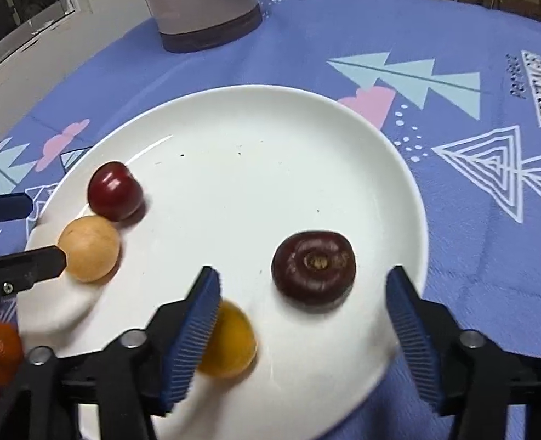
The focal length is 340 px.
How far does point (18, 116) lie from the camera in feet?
3.20

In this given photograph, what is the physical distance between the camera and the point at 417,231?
15.1cm

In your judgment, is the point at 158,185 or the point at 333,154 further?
the point at 158,185

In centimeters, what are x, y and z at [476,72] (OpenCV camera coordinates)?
(21.4, -15.1, 27.9)

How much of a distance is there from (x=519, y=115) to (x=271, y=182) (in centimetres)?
23.4

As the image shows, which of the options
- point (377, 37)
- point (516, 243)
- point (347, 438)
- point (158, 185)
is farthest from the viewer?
point (377, 37)

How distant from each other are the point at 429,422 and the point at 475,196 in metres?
0.15

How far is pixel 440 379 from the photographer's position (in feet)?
0.22

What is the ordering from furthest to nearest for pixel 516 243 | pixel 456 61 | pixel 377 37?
pixel 377 37
pixel 456 61
pixel 516 243

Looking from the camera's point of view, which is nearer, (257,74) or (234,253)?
(234,253)

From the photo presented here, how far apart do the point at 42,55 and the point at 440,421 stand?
1.48m

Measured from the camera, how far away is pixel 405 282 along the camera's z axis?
10.7cm

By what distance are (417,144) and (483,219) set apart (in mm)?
79

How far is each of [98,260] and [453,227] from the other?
0.22 m

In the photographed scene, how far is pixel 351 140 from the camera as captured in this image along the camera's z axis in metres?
0.21

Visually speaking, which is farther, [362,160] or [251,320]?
[362,160]

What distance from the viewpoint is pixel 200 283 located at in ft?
0.36

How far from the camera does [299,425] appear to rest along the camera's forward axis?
0.376 feet

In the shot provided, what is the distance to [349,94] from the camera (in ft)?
0.93

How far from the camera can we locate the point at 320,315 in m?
0.17

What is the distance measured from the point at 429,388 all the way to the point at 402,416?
0.278 feet

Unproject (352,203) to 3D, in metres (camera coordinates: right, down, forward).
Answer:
(0.049, -0.009, 0.198)

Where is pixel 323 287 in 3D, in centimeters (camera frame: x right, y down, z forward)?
(2.4, 3.2, 15.3)
